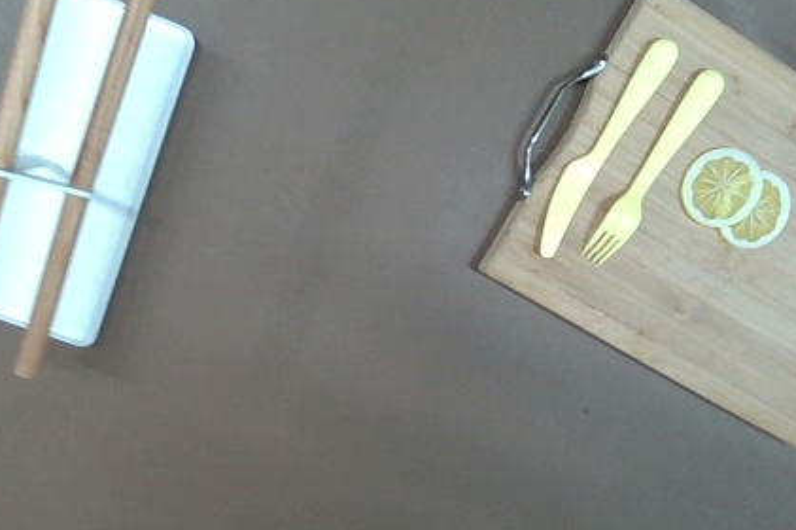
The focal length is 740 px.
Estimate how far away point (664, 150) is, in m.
0.543
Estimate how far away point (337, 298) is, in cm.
56.3
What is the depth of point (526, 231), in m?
0.551
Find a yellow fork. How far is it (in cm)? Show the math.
Pixel: (622, 218)
Edge pixels: (595, 261), (718, 73)
Apparent span = √((718 - 595)² + (261 - 73)²) = 225 px
Actual span ≈ 16.2 cm
Depth = focal length · actual span / apparent span = 740 · 16.2 / 225 = 53.3 cm
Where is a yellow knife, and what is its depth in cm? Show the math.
Pixel: (660, 53)
Edge pixels: (541, 239), (668, 39)
Apparent span = √((668 - 541)² + (239 - 39)²) = 237 px
Actual span ≈ 16.7 cm
Depth = focal length · actual span / apparent span = 740 · 16.7 / 237 = 52.1 cm
